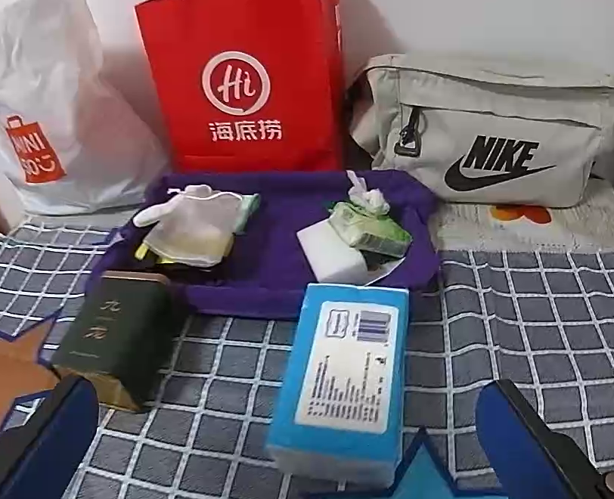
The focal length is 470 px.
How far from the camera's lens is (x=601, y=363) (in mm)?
366

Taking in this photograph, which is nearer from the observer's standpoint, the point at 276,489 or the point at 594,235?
the point at 276,489

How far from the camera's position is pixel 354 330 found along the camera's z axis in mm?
363

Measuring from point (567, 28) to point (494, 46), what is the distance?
0.390 feet

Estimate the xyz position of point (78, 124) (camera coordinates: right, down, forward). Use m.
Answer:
(-0.278, -0.154, 0.506)

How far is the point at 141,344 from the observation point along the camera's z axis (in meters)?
0.381

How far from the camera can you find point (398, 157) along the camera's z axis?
0.561 m

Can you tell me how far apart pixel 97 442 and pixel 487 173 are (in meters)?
0.512

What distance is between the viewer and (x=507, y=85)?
0.496 meters

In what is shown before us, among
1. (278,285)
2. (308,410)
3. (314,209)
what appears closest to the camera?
(308,410)

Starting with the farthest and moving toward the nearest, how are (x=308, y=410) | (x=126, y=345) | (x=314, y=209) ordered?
(x=314, y=209) → (x=126, y=345) → (x=308, y=410)

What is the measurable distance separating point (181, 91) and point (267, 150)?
135 mm

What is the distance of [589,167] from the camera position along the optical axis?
52.0 cm

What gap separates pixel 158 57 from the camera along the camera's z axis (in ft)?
1.725

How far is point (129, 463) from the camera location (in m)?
0.341

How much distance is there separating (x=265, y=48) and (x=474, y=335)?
38.2 cm

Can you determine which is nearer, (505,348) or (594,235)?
(505,348)

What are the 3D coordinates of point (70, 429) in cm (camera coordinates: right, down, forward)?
(-5.3, 4.1, 8.9)

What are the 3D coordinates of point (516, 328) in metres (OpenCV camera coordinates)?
(0.205, 0.076, 0.417)

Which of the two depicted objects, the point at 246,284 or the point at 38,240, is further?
the point at 38,240

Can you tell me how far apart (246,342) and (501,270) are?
0.284 meters

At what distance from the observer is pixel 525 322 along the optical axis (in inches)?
16.63

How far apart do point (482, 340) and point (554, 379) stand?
78mm
